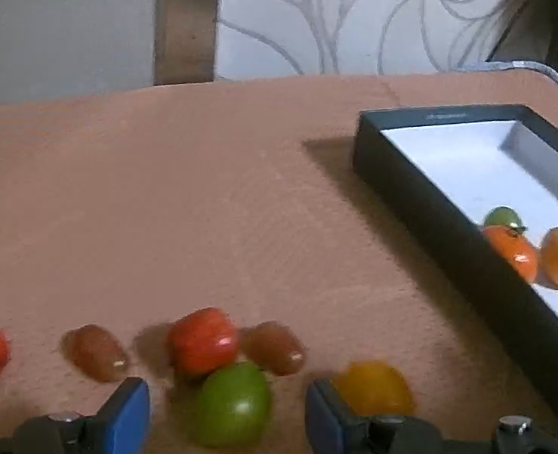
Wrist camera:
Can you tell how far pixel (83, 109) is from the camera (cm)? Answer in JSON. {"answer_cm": 41.9}
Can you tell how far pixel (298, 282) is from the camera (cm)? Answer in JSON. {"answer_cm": 29.3}
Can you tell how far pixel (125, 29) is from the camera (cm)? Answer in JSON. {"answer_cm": 47.7}
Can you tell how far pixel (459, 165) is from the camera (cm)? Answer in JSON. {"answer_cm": 41.8}
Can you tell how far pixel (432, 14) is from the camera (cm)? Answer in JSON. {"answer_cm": 65.6}
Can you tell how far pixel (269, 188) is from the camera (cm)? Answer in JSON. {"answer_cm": 36.1}
